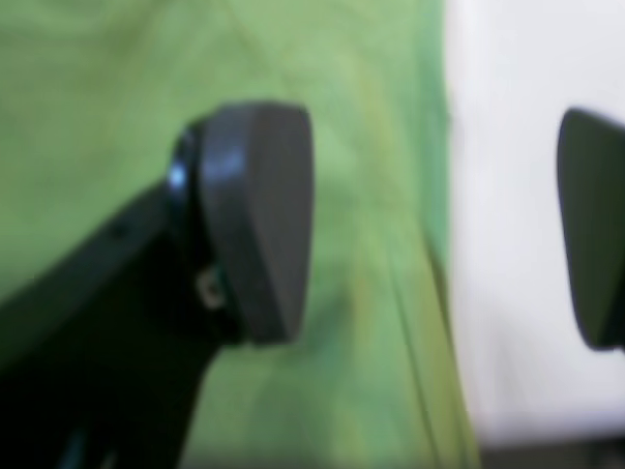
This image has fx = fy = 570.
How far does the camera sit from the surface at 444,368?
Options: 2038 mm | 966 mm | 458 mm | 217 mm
217 mm
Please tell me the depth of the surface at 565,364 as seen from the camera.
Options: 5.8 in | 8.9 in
8.9 in
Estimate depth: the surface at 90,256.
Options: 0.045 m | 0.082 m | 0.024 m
0.082 m
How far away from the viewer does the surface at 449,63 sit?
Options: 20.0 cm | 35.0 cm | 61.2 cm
20.0 cm
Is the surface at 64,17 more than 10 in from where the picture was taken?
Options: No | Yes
No
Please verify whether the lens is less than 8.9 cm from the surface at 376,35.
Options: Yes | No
No
